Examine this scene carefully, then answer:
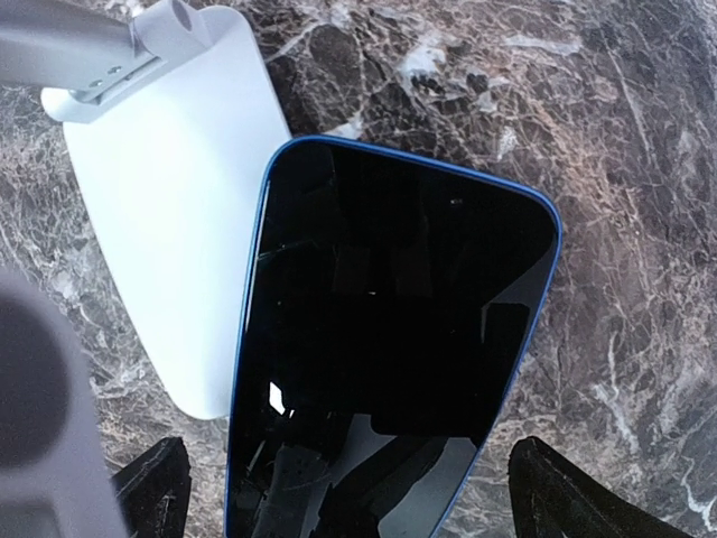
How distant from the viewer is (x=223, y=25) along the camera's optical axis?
3.19 inches

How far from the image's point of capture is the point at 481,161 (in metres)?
0.093

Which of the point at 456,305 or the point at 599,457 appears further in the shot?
the point at 599,457

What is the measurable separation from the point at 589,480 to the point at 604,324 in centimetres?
5.3

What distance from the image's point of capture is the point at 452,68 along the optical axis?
0.286 ft

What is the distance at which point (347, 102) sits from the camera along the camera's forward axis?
0.092 meters

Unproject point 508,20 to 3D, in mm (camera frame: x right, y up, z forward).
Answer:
(43, 67, 82)

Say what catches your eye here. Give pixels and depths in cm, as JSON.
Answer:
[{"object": "white phone stand", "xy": [169, 214], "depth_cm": 9.5}, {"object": "black screen", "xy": [381, 325], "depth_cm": 9.2}]

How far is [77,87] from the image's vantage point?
0.221 feet

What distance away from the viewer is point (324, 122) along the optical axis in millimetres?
94

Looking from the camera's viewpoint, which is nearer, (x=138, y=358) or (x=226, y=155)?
(x=226, y=155)

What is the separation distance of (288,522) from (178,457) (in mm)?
48

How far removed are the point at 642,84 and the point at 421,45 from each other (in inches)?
2.69

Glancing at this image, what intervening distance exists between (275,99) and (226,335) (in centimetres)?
6.4

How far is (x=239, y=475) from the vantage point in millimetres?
105

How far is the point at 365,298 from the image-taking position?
9.1 cm

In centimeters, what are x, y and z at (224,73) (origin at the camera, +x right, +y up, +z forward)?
(-3.1, 4.9, 8.4)
